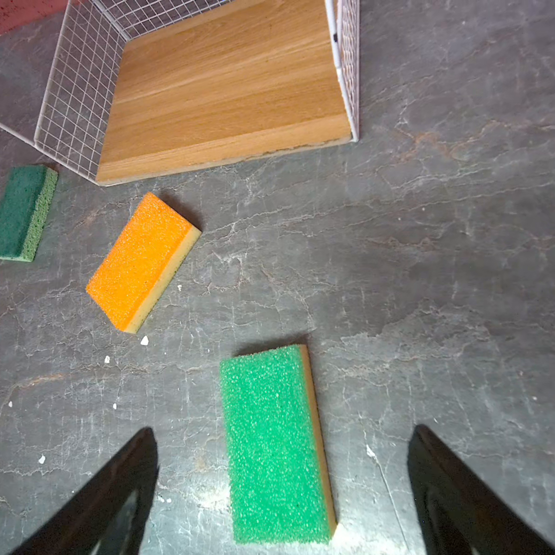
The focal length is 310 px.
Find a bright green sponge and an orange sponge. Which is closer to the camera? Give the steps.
Bright green sponge: pixel (281, 498), depth ≈ 20.9 cm
Orange sponge: pixel (155, 241), depth ≈ 29.9 cm
Depths: 20.9 < 29.9
Answer: bright green sponge
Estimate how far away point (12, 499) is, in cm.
31.6
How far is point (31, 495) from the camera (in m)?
0.309
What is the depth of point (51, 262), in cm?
38.0
